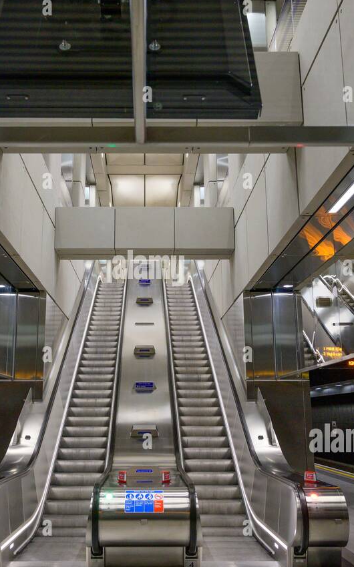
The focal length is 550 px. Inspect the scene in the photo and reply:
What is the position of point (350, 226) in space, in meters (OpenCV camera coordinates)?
(2.05, -0.67, 6.71)

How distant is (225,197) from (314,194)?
6.71m

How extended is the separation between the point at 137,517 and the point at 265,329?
15.9 feet

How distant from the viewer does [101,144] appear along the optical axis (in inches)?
159

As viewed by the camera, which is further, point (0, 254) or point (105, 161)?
point (105, 161)

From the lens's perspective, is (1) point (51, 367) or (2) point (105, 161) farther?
(2) point (105, 161)

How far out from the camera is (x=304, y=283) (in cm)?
967

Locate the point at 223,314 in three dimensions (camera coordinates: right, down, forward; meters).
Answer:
(1.04, 0.71, 12.63)

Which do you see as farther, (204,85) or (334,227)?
(334,227)

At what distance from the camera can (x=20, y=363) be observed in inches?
389

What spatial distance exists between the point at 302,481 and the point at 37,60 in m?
5.34

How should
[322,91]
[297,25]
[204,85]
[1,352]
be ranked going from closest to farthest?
[204,85]
[322,91]
[297,25]
[1,352]

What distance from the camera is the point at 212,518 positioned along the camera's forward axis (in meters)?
8.07

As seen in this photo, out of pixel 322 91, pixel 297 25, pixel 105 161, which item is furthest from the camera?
pixel 105 161

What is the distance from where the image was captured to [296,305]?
9929 millimetres

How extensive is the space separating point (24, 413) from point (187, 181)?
50.3 feet

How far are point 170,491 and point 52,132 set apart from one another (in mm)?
4303

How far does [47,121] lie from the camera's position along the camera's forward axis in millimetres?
6835

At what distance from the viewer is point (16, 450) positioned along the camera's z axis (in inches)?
326

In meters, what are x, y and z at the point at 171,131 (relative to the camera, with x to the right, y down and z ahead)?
(-0.04, -1.02, 3.76)

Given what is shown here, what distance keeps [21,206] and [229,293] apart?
5108mm

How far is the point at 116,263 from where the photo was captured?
63.7 feet

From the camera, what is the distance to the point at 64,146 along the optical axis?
445 centimetres
